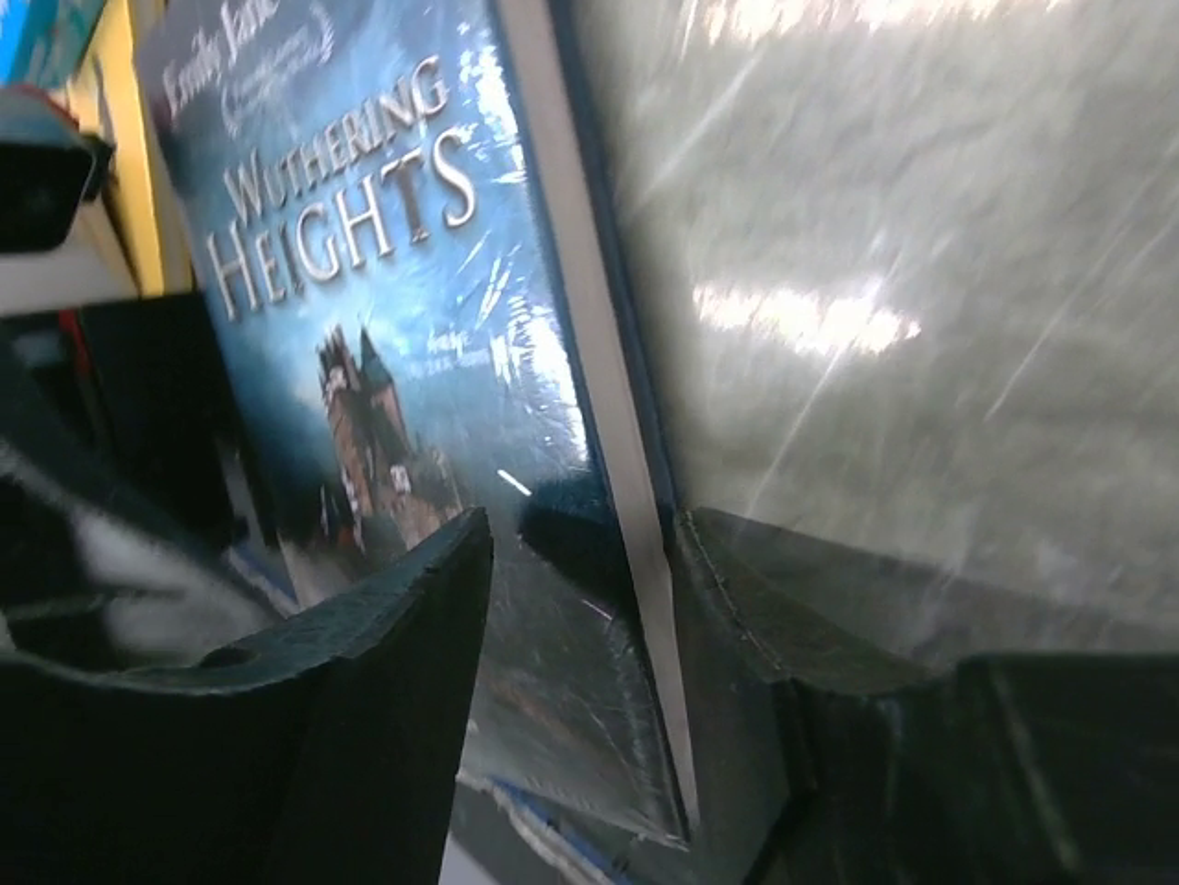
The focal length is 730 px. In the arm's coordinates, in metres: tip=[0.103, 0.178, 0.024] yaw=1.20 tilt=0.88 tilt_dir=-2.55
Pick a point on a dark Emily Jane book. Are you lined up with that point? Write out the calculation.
Dark Emily Jane book: at (374, 161)
Going straight down, the gripper lands at: (577, 528)
Offset right in the picture ≈ -0.044 m
Offset up in the picture ≈ 0.070 m
Picture right, in the arm's axes = (cos(yaw), sin(yaw)) = (cos(1.20), sin(1.20)) = (0.362, 0.932)
Picture up, in the arm's axes = (-sin(yaw), cos(yaw)) = (-0.932, 0.362)
Move = offset right × picture right + offset up × picture up = -0.044 × (0.362, 0.932) + 0.070 × (-0.932, 0.362) = (-0.081, -0.016) m
Target = tip + move = (0.103, 0.178) + (-0.081, -0.016) = (0.022, 0.162) m
Length of the move = √((-0.081)² + (-0.016)²) = 0.083 m
Lined up (within 0.02 m)? 0.083 ≥ 0.02, so no
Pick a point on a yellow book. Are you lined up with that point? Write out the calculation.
Yellow book: at (104, 96)
Going straight down, the gripper lands at: (577, 528)
Offset right in the picture ≈ -0.272 m
Offset up in the picture ≈ 0.087 m
Picture right, in the arm's axes = (cos(yaw), sin(yaw)) = (cos(1.20), sin(1.20)) = (0.362, 0.932)
Picture up, in the arm's axes = (-sin(yaw), cos(yaw)) = (-0.932, 0.362)
Move = offset right × picture right + offset up × picture up = -0.272 × (0.362, 0.932) + 0.087 × (-0.932, 0.362) = (-0.180, -0.222) m
Target = tip + move = (0.103, 0.178) + (-0.180, -0.222) = (-0.077, -0.044) m
Length of the move = √((-0.180)² + (-0.222)²) = 0.286 m
Lined up (within 0.02 m)? 0.286 ≥ 0.02, so no
